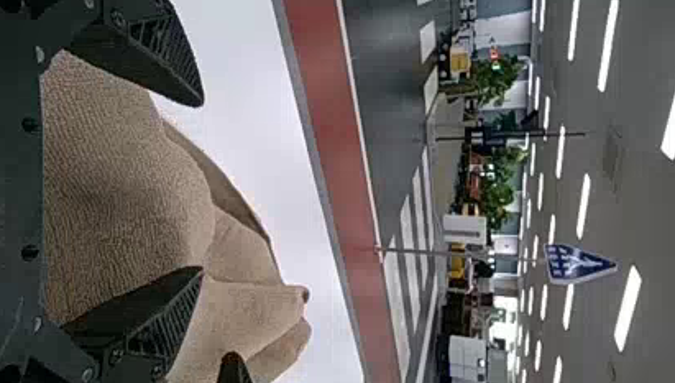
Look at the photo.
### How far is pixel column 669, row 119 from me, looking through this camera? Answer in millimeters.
Approximately 3321mm.

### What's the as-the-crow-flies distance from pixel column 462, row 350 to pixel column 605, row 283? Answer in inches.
Roughly 136.5in in a straight line.

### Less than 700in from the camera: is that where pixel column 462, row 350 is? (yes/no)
Yes

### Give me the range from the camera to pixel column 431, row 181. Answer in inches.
267.9in, roughly.

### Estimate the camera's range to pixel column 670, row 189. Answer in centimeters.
336.4cm from the camera.

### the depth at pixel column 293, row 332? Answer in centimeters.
Roughly 37.1cm.

